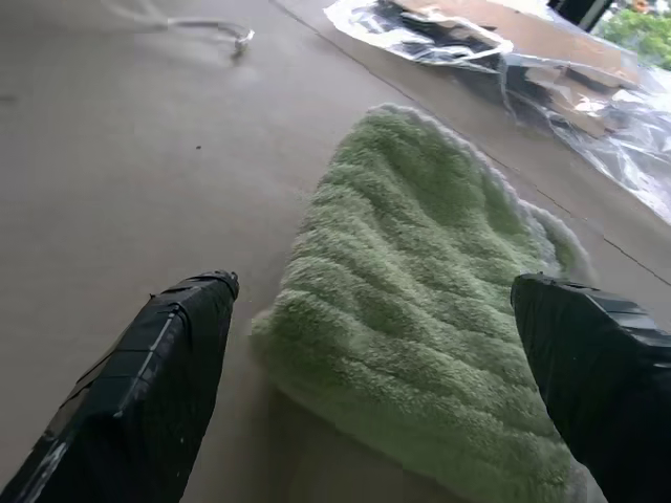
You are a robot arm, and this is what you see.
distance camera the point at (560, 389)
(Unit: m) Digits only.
0.079
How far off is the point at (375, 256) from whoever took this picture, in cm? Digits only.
13.6
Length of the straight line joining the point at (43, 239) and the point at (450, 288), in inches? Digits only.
5.7
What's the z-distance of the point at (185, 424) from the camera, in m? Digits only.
0.069
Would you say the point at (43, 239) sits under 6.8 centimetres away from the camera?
nope
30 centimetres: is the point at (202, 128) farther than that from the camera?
nope
